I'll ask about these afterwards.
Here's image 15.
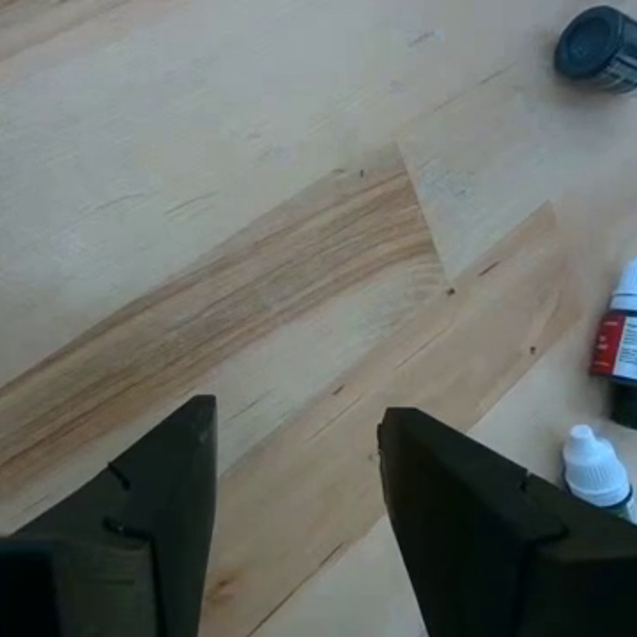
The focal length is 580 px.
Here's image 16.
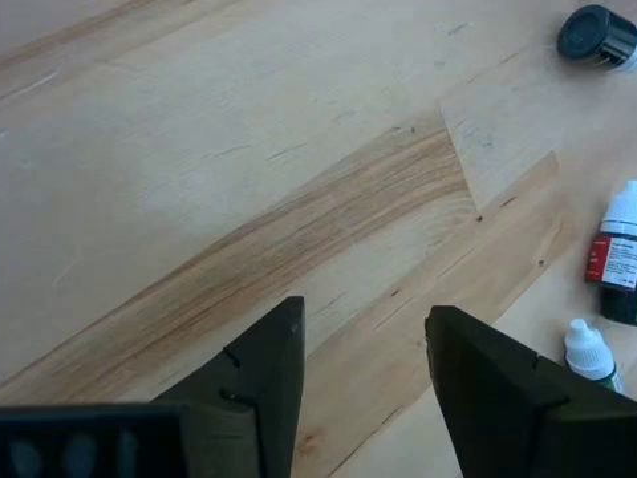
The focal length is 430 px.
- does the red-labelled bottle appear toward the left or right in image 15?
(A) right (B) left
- A
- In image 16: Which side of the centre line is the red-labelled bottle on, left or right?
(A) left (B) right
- B
